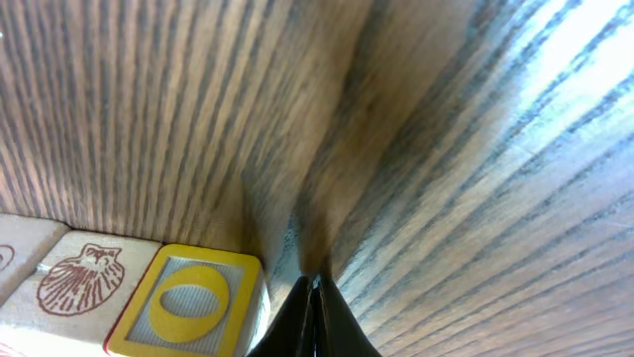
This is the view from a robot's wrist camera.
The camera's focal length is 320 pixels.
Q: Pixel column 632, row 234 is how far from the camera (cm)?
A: It's 6.5 cm away.
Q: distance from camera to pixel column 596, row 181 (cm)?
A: Maybe 5.8 cm.
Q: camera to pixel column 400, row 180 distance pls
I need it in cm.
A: Maybe 6.6 cm.
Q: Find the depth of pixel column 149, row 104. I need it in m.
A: Close to 0.063 m.
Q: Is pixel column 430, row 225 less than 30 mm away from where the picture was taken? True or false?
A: False
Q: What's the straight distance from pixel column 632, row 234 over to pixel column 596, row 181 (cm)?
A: Estimated: 1.9 cm.
